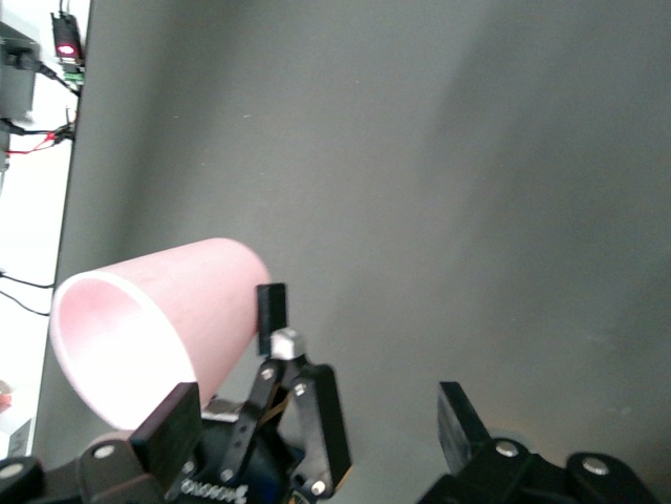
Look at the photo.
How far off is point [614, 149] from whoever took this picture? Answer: Point [614, 149] sits about 19.4 inches away.
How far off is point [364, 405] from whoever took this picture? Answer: Point [364, 405] sits about 28.5 inches away.
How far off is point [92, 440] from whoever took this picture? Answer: Point [92, 440] sits about 36.1 inches away.
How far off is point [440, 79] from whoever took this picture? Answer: Point [440, 79] sits about 19.6 inches away.
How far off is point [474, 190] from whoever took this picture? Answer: Point [474, 190] sits about 21.4 inches away.
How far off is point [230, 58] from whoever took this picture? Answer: Point [230, 58] sits about 21.0 inches away.
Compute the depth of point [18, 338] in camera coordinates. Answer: The camera is 32.7 inches from point [18, 338].
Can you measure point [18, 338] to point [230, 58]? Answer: 29.1 inches
